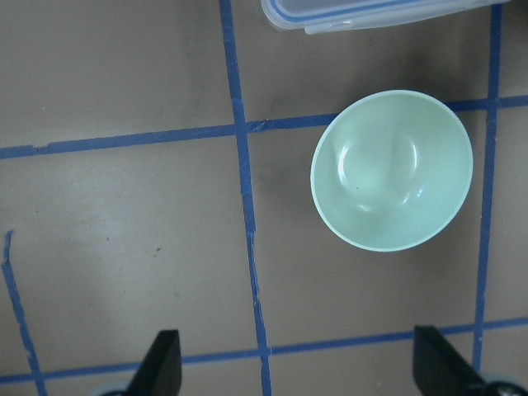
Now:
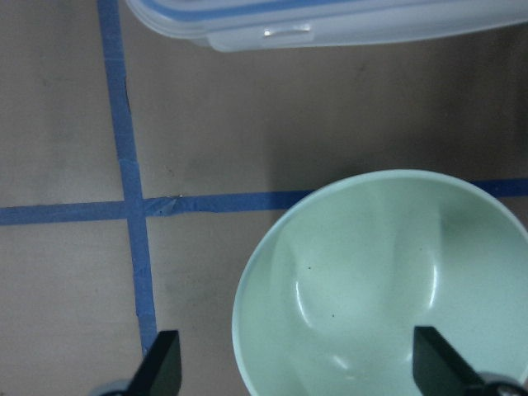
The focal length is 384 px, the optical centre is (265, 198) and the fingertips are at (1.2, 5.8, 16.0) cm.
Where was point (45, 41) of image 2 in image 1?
[189, 30]
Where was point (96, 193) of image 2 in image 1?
[218, 120]
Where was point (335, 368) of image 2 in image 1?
[361, 211]
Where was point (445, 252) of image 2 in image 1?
[420, 142]
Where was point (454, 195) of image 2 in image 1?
[423, 105]
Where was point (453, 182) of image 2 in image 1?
[421, 96]
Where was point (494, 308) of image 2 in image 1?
[448, 170]
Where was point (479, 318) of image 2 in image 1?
[441, 178]
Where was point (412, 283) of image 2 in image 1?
[403, 164]
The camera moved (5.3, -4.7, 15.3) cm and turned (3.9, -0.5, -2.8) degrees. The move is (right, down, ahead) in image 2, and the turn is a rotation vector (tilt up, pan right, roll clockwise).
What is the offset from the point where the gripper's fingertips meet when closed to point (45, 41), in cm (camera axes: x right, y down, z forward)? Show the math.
Same point in image 1: (189, 30)
Lens distortion: small
With the camera's turn undone = (189, 30) rotated by (-3.9, 0.5, 2.8) degrees = (202, 57)
Parallax in x = 202 - 45 = 157 px
Pixels from centre = 202 - 265 = -63 px
Depth = (focal length × move right - pixels from centre × move ahead) / parallax = (384 × 5.3 - (-63) × 15.3) / 157 = (2035.2 - (-963.9)) / 157 = 2999.1 / 157 = 19.1 cm
Right of the camera = (x - centre x) × depth / focal length = (45 - 265) × 19.1 / 384 = -10.9 cm
Down from the camera = (y - centre y) × depth / focal length = (41 - 198) × 19.1 / 384 = -7.8 cm
Offset = (right, down, depth) - fingertips = (-10.9, -7.8, 19.1) - (1.2, 5.8, 16.0) = (-12.1, -13.6, 3.1) cm
Is that point where the fingertips would close? no
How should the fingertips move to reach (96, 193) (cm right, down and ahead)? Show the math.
Same point in image 1: (218, 120)
Lens distortion: small
With the camera's turn undone = (218, 120) rotated by (-3.9, 0.5, 2.8) degrees = (225, 145)
Parallax in x = 225 - 96 = 129 px
Pixels from centre = 225 - 265 = -40 px
Depth = (focal length × move right - pixels from centre × move ahead) / parallax = (384 × 5.3 - (-40) × 15.3) / 129 = (2035.2 - (-612)) / 129 = 2647.2 / 129 = 20.5 cm
Right of the camera = (x - centre x) × depth / focal length = (96 - 265) × 20.5 / 384 = -9.0 cm
Down from the camera = (y - centre y) × depth / focal length = (193 - 198) × 20.5 / 384 = -0.3 cm
Offset = (right, down, depth) - fingertips = (-9.0, -0.3, 20.5) - (1.2, 5.8, 16.0) = (-10.2, -6.1, 4.5) cm
Is that point where the fingertips would close? no
